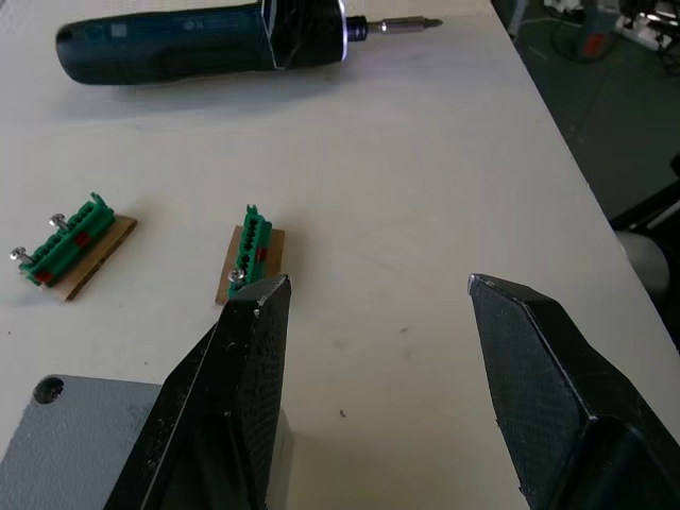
depth check: the lid at pixel <74, 439> vs the point at <281, 65>, which is farther
Answer: the point at <281, 65>
What distance separates the point at <249, 493> from the camera? (Unit: m) A rough figure will do.
Answer: 0.07 m
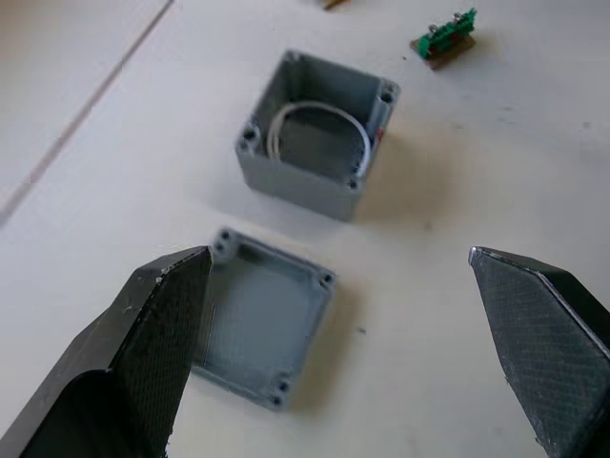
depth check: the point at <329, 65> vs the point at <444, 55>, which is farther
Answer: the point at <444, 55>
What distance separates the point at <449, 191> from the camera? (Unit: m) A rough figure will do.
Answer: 0.24 m
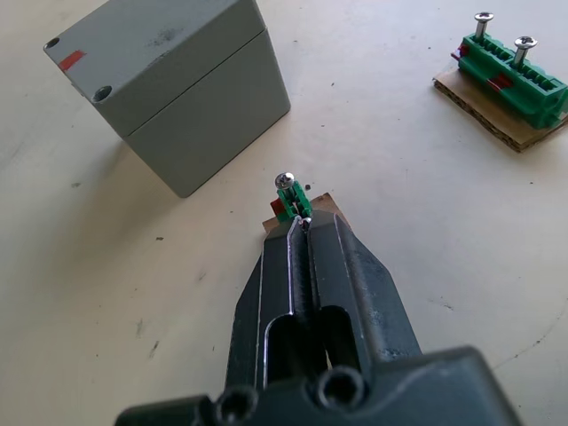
depth check: the point at <150, 122> vs the point at <469, 297>, which is farther
Answer: the point at <150, 122>
What distance separates the point at <90, 70> from the camera? (Unit: m) A rough figure will do.
Answer: 0.12 m
